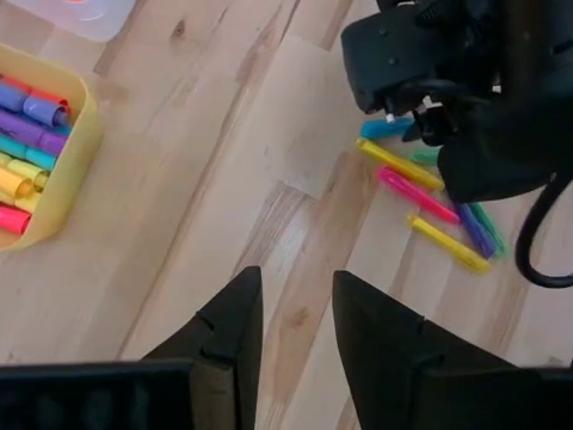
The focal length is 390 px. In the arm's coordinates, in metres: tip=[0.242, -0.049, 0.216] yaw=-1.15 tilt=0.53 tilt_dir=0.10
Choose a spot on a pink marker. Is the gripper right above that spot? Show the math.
Pink marker: pixel (389, 177)
Spot straight below the gripper: (233, 280)
Gap right in the image ≈ 0.134 m
Gap up in the image ≈ 0.088 m
Image right, in the arm's axes = (cos(yaw), sin(yaw)) = (cos(-1.15), sin(-1.15)) = (0.408, -0.913)
Image up, in the arm's axes = (-sin(yaw), cos(yaw)) = (0.913, 0.408)
Move = gap right * image right + gap up * image up = 0.134 * (0.408, -0.913) + 0.088 * (0.913, 0.408) = (0.135, -0.086) m
New position = tip + move = (0.242, -0.049) + (0.135, -0.086) = (0.377, -0.135) m
Length of the move = sqrt(0.135^2 + (-0.086)^2) = 0.160 m
Lined up (within 0.02 m)? 0.160 >= 0.02, so no
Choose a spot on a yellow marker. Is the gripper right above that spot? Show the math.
Yellow marker: pixel (467, 256)
Spot straight below the gripper: (233, 280)
Gap right in the image ≈ 0.203 m
Gap up in the image ≈ 0.019 m
Image right, in the arm's axes = (cos(yaw), sin(yaw)) = (cos(-1.15), sin(-1.15)) = (0.408, -0.913)
Image up, in the arm's axes = (-sin(yaw), cos(yaw)) = (0.913, 0.408)
Move = gap right * image right + gap up * image up = 0.203 * (0.408, -0.913) + 0.019 * (0.913, 0.408) = (0.100, -0.178) m
New position = tip + move = (0.242, -0.049) + (0.100, -0.178) = (0.342, -0.227) m
Length of the move = sqrt(0.100^2 + (-0.178)^2) = 0.204 m
Lined up (within 0.02 m)? 0.204 >= 0.02, so no
